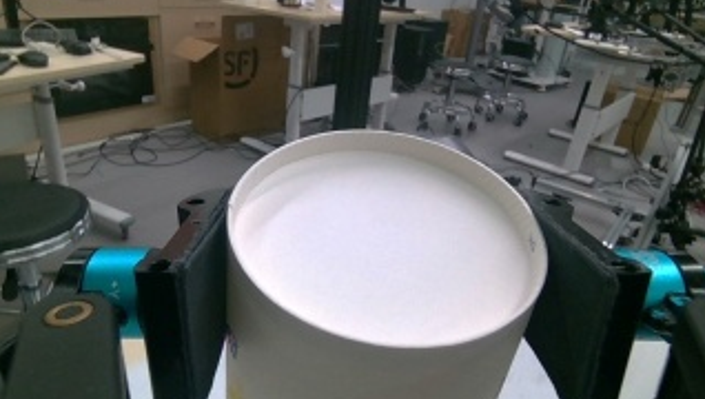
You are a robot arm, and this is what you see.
> Are the camera and the spot at pixel (300, 105) separated by more than 3 meters? Format: JSON
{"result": false}
> What is the depth value of the spot at pixel (298, 34), in m? Format: JSON
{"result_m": 2.15}
> How far away does the spot at pixel (60, 74) sit from the point where this was shot, in m? Format: JSON
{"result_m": 1.26}
> Which is further off, the spot at pixel (444, 27) or the spot at pixel (338, 5)? Format: JSON
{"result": "spot at pixel (444, 27)"}
